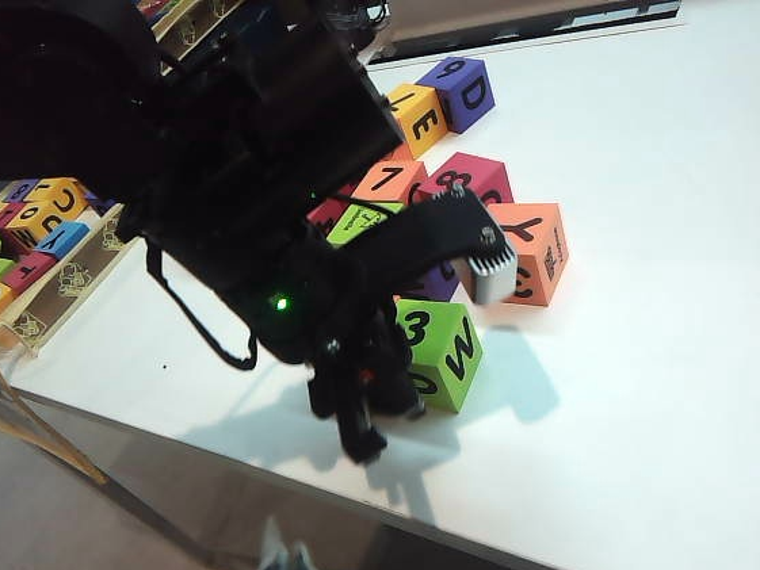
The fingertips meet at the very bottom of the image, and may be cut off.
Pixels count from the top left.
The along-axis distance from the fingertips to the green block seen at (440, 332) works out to 10.4 inches.
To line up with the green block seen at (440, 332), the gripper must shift right.
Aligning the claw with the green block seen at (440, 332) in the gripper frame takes 2.5 inches to the right and 4.9 inches down.
